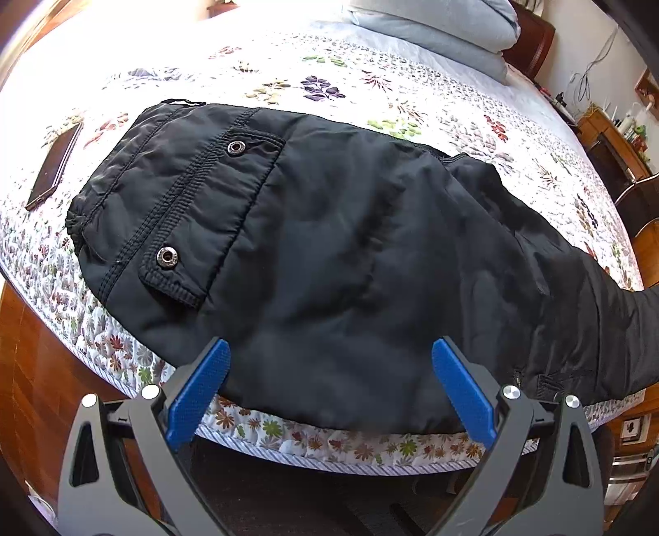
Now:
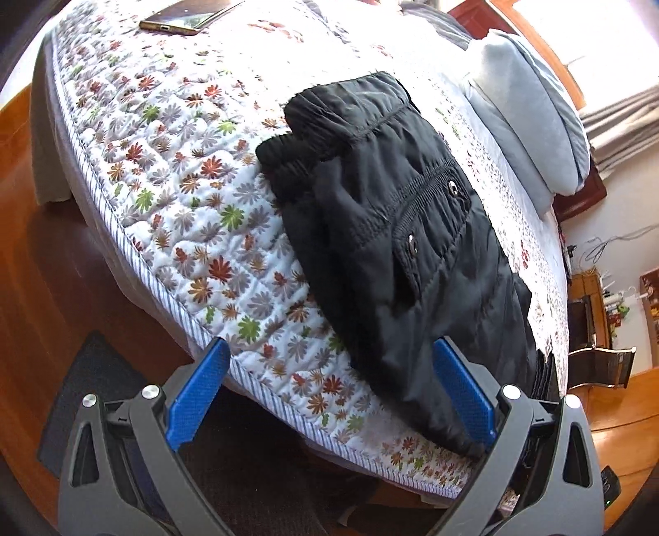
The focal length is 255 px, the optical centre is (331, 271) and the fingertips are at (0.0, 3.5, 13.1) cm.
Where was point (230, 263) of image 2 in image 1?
[118, 337]
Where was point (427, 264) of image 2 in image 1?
[203, 255]
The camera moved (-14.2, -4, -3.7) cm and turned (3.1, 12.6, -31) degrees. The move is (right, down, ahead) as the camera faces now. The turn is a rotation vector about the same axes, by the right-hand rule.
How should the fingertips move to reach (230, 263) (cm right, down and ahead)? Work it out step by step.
Same point in image 1: (118, 337)
Lens distortion: too large to triangulate
Depth ~ 14.1 cm
Right of the camera ~ -5.9 cm
Down from the camera ~ -0.5 cm
From the fingertips = (right, down, depth) - fingertips = (-5.9, -0.5, 14.1) - (0.0, 3.5, 13.1) = (-5.9, -4.0, 1.0) cm
Between the fingers? no
